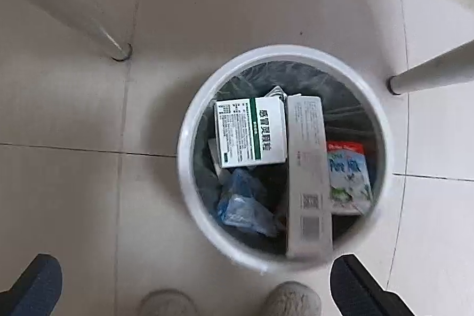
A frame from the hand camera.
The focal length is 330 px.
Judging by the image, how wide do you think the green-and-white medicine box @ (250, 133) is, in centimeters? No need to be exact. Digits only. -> 8
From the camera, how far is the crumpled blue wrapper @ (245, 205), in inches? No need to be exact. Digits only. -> 15
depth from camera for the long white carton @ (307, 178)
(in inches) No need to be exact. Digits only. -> 14
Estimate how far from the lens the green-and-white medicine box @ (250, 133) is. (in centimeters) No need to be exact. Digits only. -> 37
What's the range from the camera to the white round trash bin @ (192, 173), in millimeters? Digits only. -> 343
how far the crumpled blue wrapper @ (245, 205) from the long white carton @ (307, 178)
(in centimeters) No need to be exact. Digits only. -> 8
